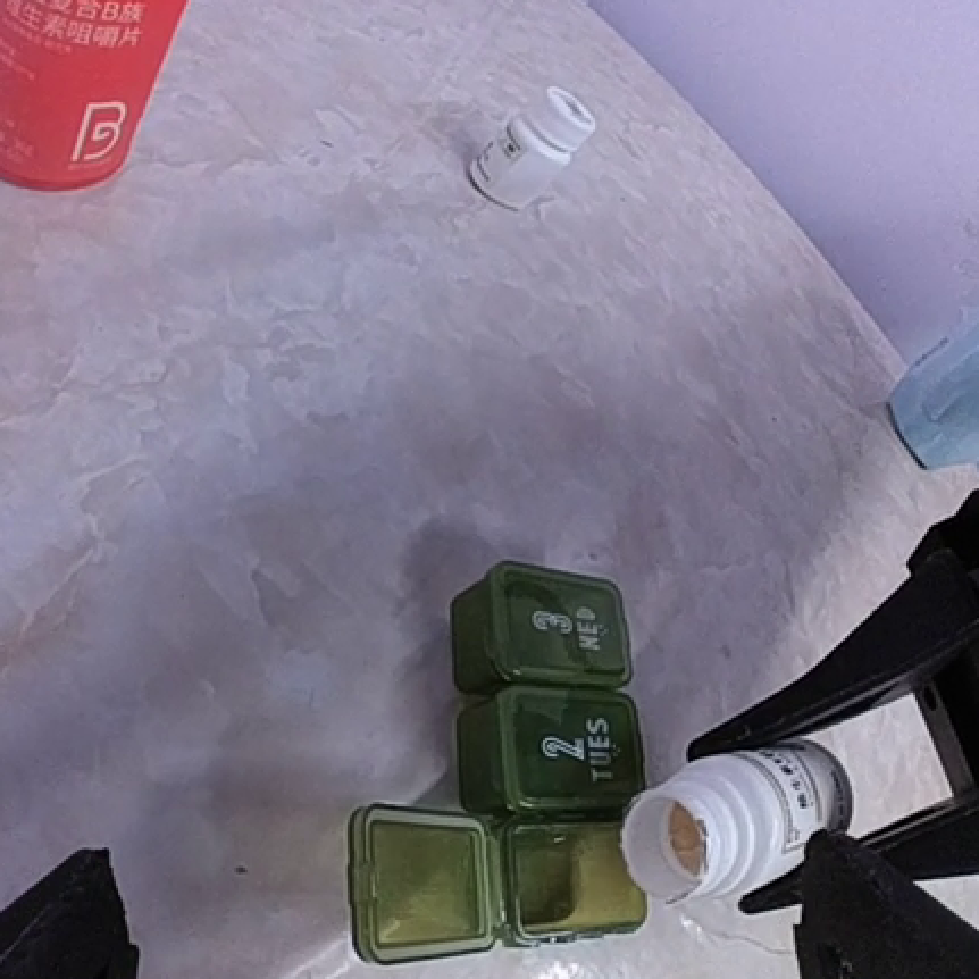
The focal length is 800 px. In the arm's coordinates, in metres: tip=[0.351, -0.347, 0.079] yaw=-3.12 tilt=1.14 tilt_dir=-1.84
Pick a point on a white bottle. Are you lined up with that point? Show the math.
White bottle: pixel (523, 160)
Where the gripper would land if lowered vertically: (348, 917)
Offset right in the image ≈ 0.060 m
Offset up in the image ≈ 0.270 m
Image right, in the arm's axes = (cos(yaw), sin(yaw)) = (cos(-3.12), sin(-3.12)) = (-1.000, -0.022)
Image up, in the arm's axes = (-sin(yaw), cos(yaw)) = (0.022, -1.000)
Move = offset right × image right + offset up × image up = 0.060 × (-1.000, -0.022) + 0.270 × (0.022, -1.000) = (-0.054, -0.271) m
Target = tip + move = (0.351, -0.347) + (-0.054, -0.271) = (0.297, -0.618) m
Distance to move = √((-0.054)² + (-0.271)²) = 0.276 m
Lined up (within 0.02 m)? 0.276 ≥ 0.02, so no
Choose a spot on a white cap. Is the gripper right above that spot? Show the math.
White cap: pixel (557, 114)
Where the gripper would land if lowered vertically: (348, 917)
Offset right in the image ≈ 0.060 m
Offset up in the image ≈ 0.274 m
Image right, in the arm's axes = (cos(yaw), sin(yaw)) = (cos(-3.12), sin(-3.12)) = (-1.000, -0.022)
Image up, in the arm's axes = (-sin(yaw), cos(yaw)) = (0.022, -1.000)
Move = offset right × image right + offset up × image up = 0.060 × (-1.000, -0.022) + 0.274 × (0.022, -1.000) = (-0.054, -0.275) m
Target = tip + move = (0.351, -0.347) + (-0.054, -0.275) = (0.297, -0.622) m
Distance to move = √((-0.054)² + (-0.275)²) = 0.280 m
Lined up (within 0.02 m)? 0.280 ≥ 0.02, so no
